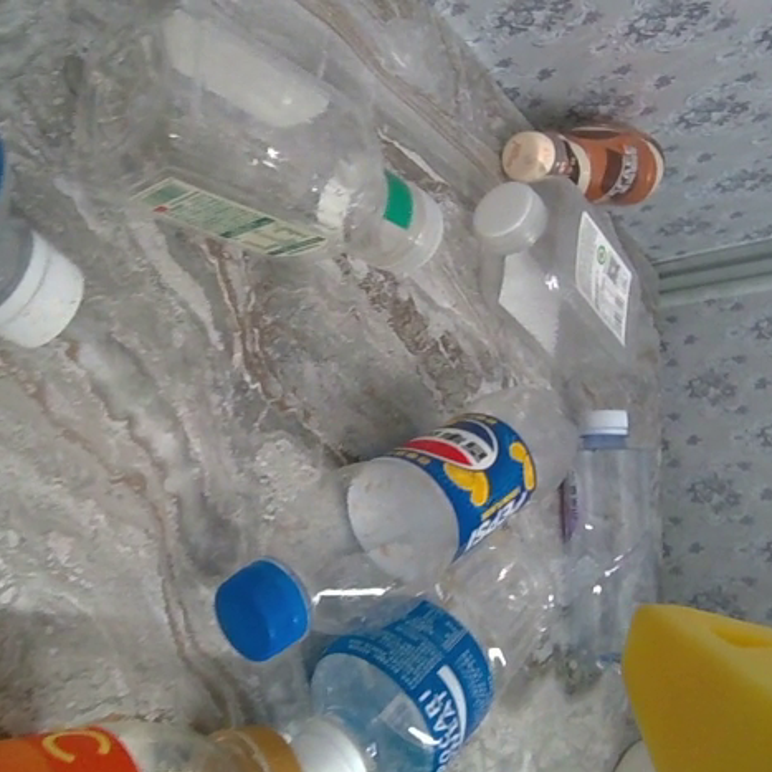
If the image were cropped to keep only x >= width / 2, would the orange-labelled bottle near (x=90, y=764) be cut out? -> yes
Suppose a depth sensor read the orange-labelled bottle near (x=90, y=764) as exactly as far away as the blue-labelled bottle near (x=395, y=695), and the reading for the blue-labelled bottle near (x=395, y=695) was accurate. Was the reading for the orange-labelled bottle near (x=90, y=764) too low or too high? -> too high
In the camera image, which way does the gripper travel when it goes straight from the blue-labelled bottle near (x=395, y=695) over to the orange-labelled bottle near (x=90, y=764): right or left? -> left
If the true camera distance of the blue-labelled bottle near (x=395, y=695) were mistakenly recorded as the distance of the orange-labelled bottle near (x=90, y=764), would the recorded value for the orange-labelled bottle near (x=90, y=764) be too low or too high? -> too high
